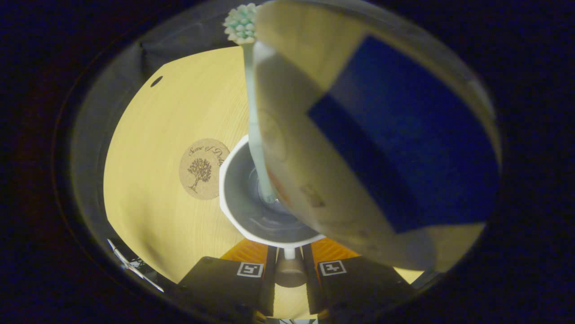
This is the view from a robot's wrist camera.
From where this photo was taken, how far away is the surface at [222, 193]? In metres, please. A rough figure will do.
Answer:
0.08 meters
From where this photo was taken, how far away is the coaster at pixel [203, 168]? In metres, please. A rough figure will do.
Answer:
0.18 meters
From where this photo was taken, how far away is the surface at [182, 221]? In metres, please. A rough figure will do.
Answer:
0.17 meters
From where this photo was taken, how far away is the surface at [234, 217]? In metres, please. A rough figure will do.
Answer:
0.08 meters
From where this photo was taken, how far away is the surface at [314, 249]? In metres, please. A rough figure will do.
Answer:
0.08 meters
From where this photo was taken, how far away is the surface at [217, 187]? In metres, please. A rough figure will do.
Answer:
0.17 meters
distance from camera to the surface at [335, 256]? In metres, please. A rough figure will do.
Answer:
0.07 meters
